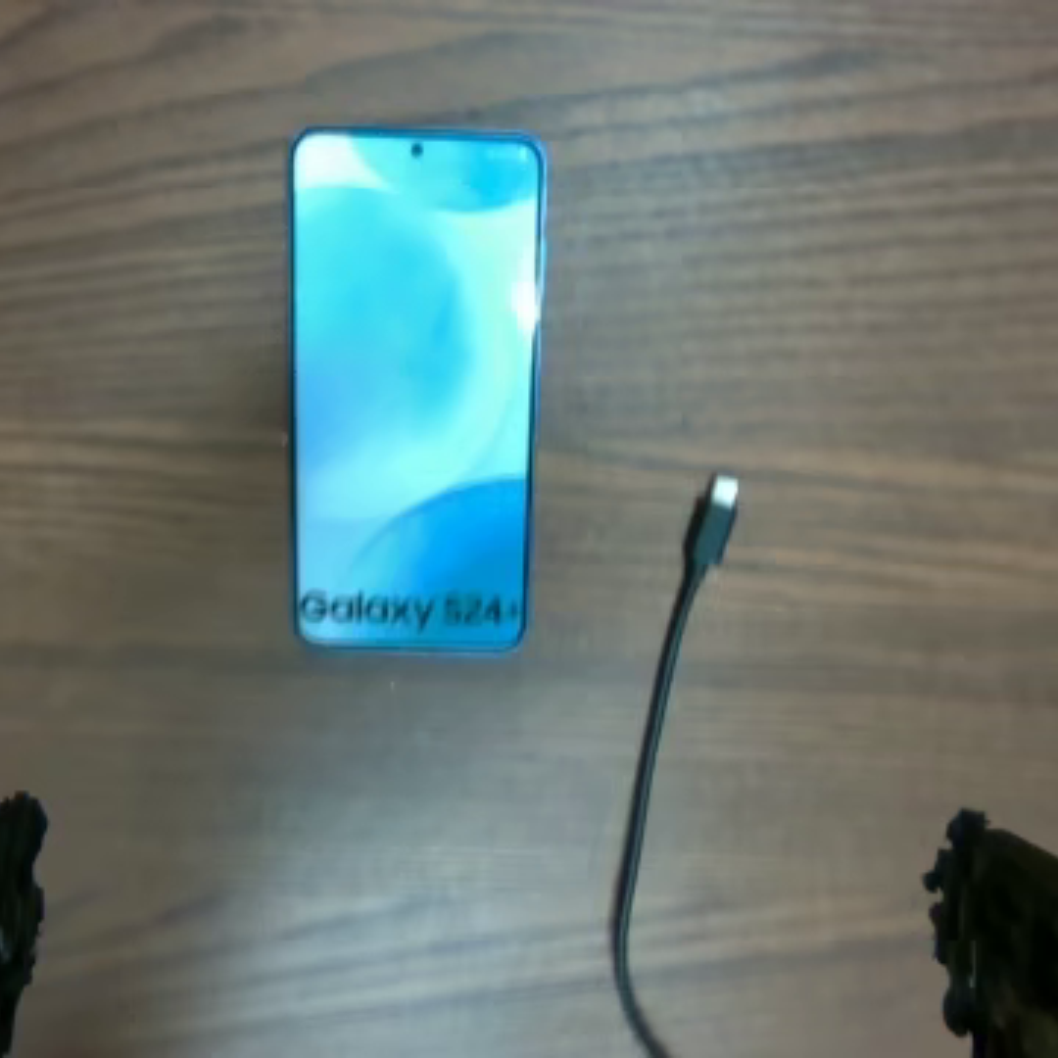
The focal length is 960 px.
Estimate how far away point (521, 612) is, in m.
0.307
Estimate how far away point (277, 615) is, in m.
0.312
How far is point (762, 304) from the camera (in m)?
0.296
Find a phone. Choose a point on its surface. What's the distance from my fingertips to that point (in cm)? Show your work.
Where the fingertips would meet: pixel (487, 869), depth ≈ 9.5 cm
Phone: pixel (418, 204), depth ≈ 27.8 cm
Forward = object depth − fingertip depth = 27.8 − 9.5 = 18.3 cm
Right of the fingertips ≈ -2.2 cm
Down from the fingertips ≈ -12.9 cm
Total distance = √(forward² + right² + down²) = √(18.3² + (-2.2)² + (-12.9)²) = 22.5 cm
